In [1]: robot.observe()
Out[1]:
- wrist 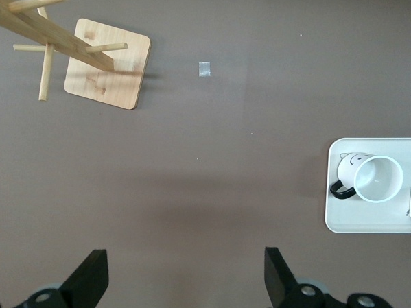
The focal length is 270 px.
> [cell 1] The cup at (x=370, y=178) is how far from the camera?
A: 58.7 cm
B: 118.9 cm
A
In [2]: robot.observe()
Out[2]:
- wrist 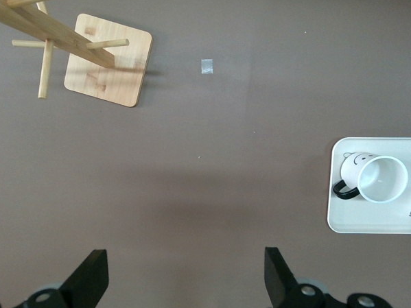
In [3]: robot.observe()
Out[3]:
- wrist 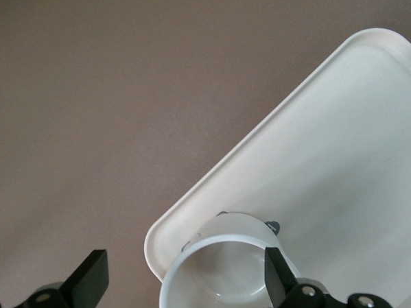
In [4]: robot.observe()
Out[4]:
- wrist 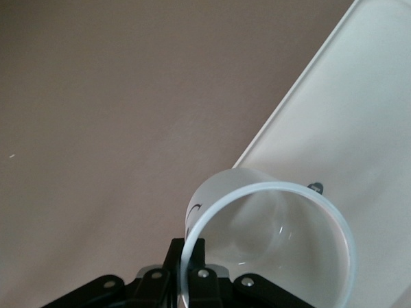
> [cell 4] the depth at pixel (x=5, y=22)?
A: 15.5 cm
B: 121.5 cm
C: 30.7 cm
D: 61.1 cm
C
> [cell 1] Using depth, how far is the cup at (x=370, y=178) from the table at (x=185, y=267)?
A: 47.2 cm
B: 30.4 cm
A
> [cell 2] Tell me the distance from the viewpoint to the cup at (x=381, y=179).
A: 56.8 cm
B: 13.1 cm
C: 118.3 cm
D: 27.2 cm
A
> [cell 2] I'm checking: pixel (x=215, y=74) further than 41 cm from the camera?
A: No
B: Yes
B
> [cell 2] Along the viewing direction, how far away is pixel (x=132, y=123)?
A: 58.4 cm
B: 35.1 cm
A
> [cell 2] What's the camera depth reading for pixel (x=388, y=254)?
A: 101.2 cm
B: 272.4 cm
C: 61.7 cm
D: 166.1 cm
C
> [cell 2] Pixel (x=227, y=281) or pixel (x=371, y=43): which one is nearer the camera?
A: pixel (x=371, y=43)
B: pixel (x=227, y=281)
A
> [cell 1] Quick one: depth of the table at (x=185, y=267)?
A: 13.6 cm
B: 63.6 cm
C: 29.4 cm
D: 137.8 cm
B
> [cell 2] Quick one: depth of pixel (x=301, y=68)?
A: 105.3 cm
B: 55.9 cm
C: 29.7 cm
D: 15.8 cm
B
